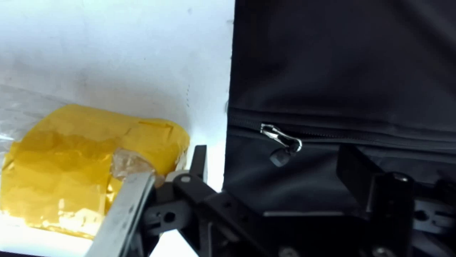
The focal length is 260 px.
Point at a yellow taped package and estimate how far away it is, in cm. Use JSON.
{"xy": [61, 186], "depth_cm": 12.8}
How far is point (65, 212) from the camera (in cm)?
13.1
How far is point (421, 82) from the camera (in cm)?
16.1
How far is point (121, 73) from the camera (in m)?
0.17
